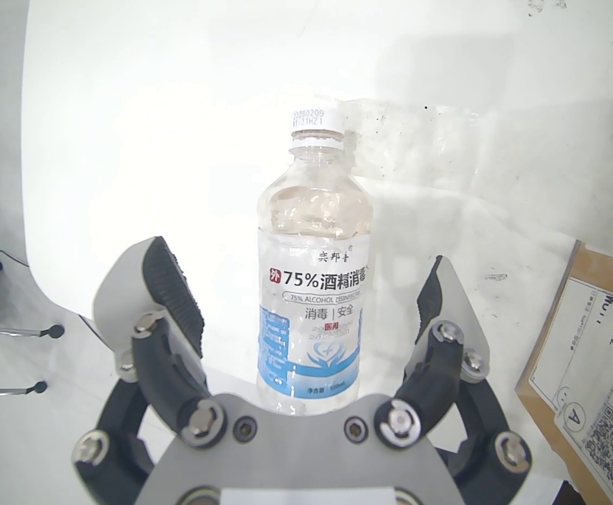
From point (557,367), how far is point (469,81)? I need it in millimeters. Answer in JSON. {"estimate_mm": 172}
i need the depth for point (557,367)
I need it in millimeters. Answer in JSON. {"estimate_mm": 141}
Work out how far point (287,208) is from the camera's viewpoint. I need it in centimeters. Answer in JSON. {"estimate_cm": 12.6}
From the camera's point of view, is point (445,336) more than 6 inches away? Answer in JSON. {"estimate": false}
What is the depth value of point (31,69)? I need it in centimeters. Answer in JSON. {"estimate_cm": 20.8}
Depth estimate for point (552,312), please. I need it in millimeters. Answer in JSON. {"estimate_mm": 156}
